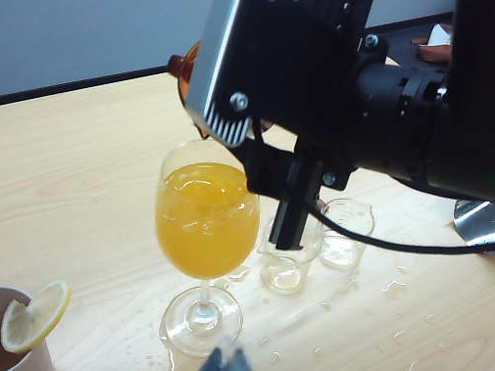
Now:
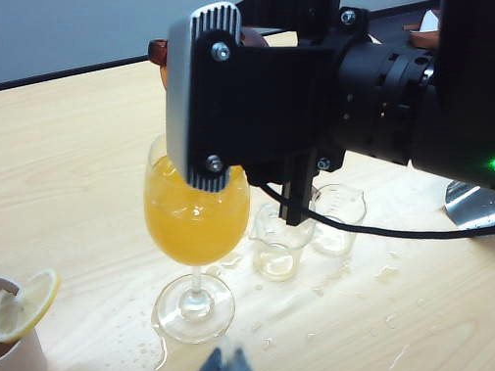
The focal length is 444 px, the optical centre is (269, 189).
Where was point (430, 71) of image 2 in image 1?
[444, 89]
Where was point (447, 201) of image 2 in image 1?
[455, 216]
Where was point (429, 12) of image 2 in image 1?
[438, 26]
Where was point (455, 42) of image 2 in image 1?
moved
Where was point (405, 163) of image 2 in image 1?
moved
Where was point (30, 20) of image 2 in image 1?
[43, 32]
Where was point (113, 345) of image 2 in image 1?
[121, 356]
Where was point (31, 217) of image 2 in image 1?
[43, 228]
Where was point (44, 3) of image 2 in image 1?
[57, 16]
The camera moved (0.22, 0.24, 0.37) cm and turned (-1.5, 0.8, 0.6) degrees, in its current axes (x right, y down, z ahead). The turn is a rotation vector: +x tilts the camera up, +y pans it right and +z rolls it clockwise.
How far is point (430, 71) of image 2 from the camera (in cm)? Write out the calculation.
In image 1: (444, 89)
Lens distortion: small
Without the rotation = (444, 89) rotated by (1.5, -0.8, -0.6) degrees = (437, 75)
Shift in x = 437 − 430 = 7 px, too small to triangulate
Estimated depth ≈ 20.8 cm
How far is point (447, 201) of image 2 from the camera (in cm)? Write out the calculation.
In image 1: (455, 216)
Lens distortion: small
Without the rotation = (455, 216) rotated by (1.5, -0.8, -0.6) degrees = (448, 202)
Shift in x = 448 − 447 = 1 px, too small to triangulate
Estimated depth ≈ 56.2 cm
